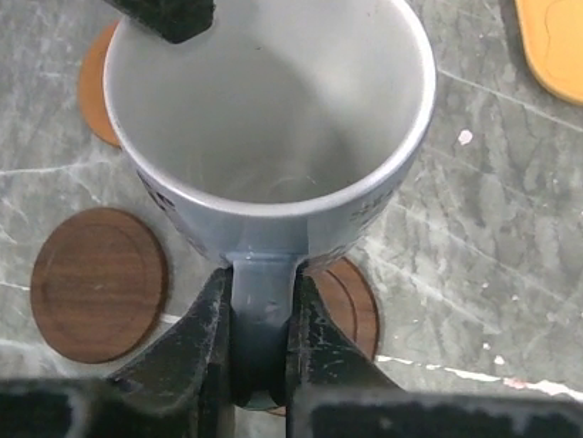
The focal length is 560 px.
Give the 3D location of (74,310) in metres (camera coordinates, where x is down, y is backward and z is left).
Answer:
(0.053, -0.322, 0.126)

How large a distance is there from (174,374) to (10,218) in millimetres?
319

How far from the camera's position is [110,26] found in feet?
1.152

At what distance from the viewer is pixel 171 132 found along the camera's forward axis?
139mm

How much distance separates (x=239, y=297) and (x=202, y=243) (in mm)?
18

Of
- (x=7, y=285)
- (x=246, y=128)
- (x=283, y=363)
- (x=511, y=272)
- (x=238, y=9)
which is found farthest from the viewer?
(x=7, y=285)

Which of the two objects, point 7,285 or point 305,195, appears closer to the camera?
point 305,195

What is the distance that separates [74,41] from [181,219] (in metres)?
0.293

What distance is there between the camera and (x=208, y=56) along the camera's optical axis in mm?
140

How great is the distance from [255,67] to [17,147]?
271 mm

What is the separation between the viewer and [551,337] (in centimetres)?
25.8

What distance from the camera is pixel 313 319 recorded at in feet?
0.356

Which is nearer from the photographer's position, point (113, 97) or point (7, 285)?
point (113, 97)

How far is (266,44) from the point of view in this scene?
0.145 metres

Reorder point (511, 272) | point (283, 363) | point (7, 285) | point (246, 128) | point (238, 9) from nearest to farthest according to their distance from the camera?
point (283, 363) → point (238, 9) → point (246, 128) → point (511, 272) → point (7, 285)

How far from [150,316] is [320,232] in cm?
21.9

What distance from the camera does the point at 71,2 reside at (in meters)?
0.370

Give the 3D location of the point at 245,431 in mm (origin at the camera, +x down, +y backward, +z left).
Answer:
(111, -289, 24)

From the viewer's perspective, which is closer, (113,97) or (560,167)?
(113,97)

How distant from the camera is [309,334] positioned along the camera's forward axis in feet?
0.330

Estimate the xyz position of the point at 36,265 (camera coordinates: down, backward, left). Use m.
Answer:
(0.028, -0.335, 0.154)

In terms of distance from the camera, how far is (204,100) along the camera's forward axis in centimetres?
14.8

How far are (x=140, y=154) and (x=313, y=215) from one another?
0.037 metres
